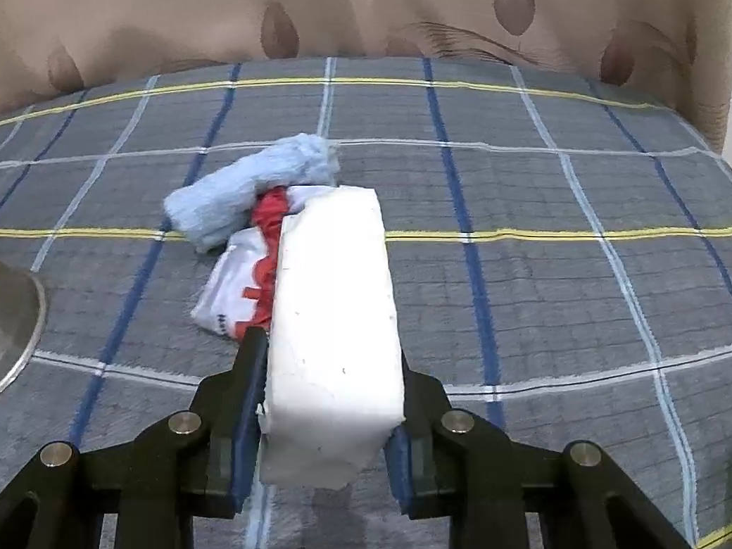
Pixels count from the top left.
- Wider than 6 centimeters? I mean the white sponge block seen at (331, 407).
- No
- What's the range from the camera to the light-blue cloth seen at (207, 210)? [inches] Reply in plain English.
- The camera is separated from the light-blue cloth seen at (207, 210) by 9.8 inches.
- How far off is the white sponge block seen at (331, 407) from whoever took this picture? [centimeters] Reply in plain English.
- The camera sees the white sponge block seen at (331, 407) at a depth of 8.4 centimeters.
